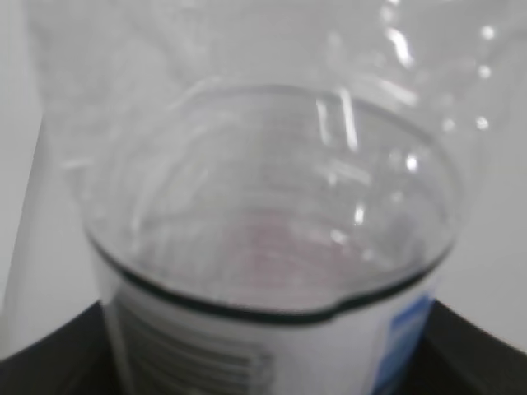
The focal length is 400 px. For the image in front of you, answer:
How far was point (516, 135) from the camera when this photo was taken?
35.2 centimetres

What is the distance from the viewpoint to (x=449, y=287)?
1.039 ft

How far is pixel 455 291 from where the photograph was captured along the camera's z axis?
0.315 m

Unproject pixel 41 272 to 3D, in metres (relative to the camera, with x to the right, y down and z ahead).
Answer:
(-0.231, 0.093, 0.420)

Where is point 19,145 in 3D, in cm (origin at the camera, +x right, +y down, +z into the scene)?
(-26.2, -4.0, 43.6)

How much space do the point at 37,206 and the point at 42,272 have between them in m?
0.077

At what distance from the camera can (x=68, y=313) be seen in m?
0.398

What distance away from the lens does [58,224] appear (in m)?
0.439

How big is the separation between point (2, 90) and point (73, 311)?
0.237 m

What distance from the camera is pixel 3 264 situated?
0.402 meters

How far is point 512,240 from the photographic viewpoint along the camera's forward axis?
1.035 ft

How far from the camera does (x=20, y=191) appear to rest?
1.416 ft

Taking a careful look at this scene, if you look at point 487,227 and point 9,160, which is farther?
point 9,160

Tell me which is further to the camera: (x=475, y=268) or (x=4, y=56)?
(x=4, y=56)

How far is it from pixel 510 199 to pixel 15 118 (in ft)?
1.580

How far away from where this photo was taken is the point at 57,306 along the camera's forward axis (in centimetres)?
40.2

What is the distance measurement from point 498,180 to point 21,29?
1.649 ft

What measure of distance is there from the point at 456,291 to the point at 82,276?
0.346 meters

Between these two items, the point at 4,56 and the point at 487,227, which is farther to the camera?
the point at 4,56

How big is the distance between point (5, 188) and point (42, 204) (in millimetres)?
46

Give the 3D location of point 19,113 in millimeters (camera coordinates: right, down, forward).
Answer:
(-265, -74, 440)
